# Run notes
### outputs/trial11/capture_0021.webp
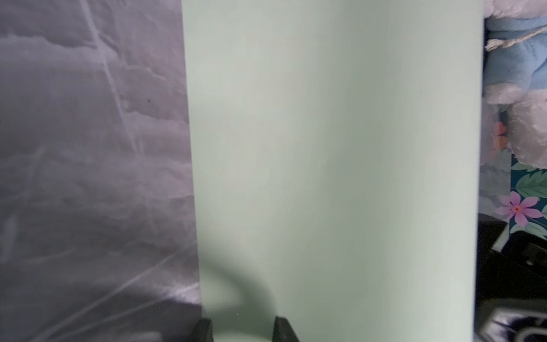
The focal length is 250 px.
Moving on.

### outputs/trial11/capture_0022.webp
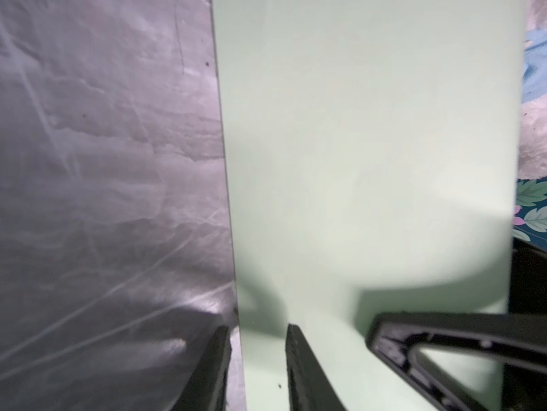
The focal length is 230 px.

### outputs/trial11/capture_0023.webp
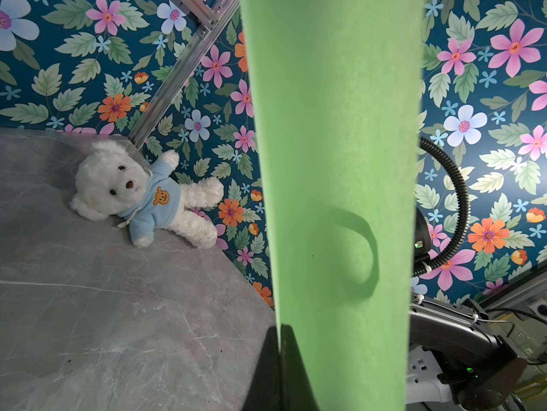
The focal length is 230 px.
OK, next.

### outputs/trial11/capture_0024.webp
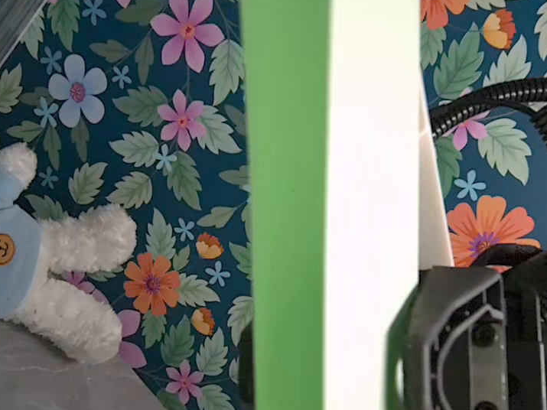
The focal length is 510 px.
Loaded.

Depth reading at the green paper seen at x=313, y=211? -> Approx. 3 inches.
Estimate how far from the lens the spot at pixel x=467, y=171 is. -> Approx. 25 inches.
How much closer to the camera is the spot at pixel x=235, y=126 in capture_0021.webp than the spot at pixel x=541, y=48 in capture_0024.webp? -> 20 inches.
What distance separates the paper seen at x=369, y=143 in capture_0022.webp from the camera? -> Approx. 3 inches.
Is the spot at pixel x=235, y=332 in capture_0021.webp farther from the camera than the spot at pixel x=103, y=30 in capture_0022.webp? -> Yes.
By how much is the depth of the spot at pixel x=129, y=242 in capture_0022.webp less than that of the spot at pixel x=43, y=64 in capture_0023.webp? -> 15 inches.
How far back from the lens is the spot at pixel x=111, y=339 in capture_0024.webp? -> Approx. 23 inches.
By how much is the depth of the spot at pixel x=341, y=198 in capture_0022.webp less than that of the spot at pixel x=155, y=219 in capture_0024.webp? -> 25 inches.
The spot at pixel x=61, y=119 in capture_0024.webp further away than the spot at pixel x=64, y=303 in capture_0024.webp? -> Yes.
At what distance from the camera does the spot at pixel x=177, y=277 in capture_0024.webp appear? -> Approx. 29 inches.
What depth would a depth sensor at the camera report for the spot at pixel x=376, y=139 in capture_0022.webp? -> Approx. 3 inches.
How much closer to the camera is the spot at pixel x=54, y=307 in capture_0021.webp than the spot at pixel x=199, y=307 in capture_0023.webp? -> 19 inches.
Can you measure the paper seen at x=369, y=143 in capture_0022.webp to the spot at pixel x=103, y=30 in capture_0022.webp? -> Approx. 4 inches.
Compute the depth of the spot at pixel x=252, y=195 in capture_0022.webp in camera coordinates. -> Approx. 3 inches.
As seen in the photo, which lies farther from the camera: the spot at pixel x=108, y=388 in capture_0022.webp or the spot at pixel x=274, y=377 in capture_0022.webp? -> The spot at pixel x=274, y=377 in capture_0022.webp.
